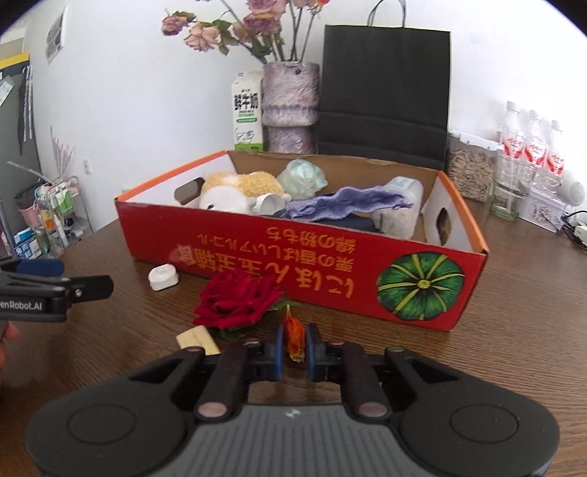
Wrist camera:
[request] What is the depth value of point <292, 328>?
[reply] About 14 cm
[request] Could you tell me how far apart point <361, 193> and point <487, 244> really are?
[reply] About 23 cm
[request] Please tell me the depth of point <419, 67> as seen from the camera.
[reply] About 36 cm
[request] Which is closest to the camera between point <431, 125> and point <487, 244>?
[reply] Point <487, 244>
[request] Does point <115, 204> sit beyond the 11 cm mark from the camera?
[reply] Yes
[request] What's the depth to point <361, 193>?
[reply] About 20 cm
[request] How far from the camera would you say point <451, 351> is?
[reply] About 17 cm
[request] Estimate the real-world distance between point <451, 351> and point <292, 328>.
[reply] About 12 cm
